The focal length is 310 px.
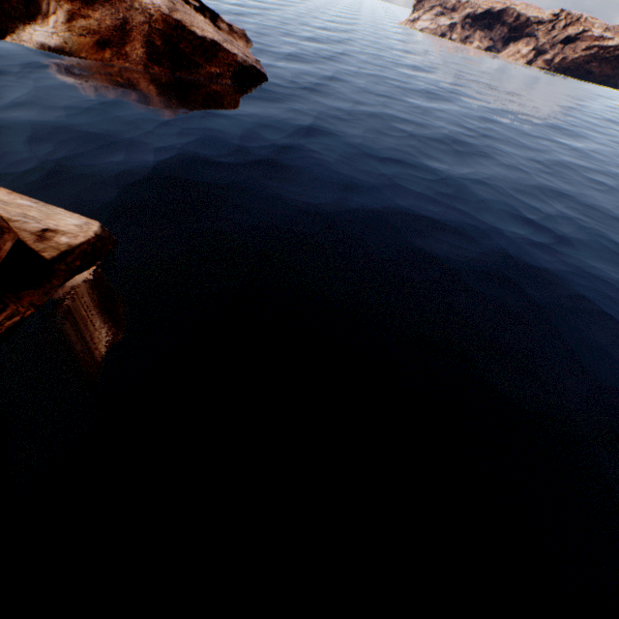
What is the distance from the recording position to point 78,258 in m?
8.48

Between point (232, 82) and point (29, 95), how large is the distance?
16.1 metres

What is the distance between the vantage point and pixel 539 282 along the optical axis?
15961mm

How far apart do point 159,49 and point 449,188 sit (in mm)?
26880

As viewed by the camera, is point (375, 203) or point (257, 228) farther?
point (375, 203)

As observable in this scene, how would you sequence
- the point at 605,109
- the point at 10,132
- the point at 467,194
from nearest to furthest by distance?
the point at 10,132 < the point at 467,194 < the point at 605,109

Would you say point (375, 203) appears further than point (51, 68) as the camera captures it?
No

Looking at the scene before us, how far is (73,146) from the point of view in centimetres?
1628

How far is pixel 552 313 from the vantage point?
1444cm

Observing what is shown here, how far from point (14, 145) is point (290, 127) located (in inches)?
671

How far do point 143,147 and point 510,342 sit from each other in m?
21.1

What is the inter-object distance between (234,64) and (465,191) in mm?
23804

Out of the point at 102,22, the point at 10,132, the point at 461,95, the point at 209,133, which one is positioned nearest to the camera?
the point at 10,132

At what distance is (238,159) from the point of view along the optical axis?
61.9 feet

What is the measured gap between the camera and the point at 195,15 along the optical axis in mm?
29391

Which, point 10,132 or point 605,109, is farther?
point 605,109

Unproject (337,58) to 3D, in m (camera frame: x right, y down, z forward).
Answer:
(4.31, -39.28, 48.44)

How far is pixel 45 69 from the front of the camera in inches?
896

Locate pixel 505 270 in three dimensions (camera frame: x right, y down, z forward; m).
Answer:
(10.20, -2.04, 16.12)

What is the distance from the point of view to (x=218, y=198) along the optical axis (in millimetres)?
15562

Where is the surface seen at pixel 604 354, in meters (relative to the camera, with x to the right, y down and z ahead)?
(12.60, 1.92, 13.20)

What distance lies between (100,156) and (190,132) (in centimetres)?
621

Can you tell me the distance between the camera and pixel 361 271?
13844 mm
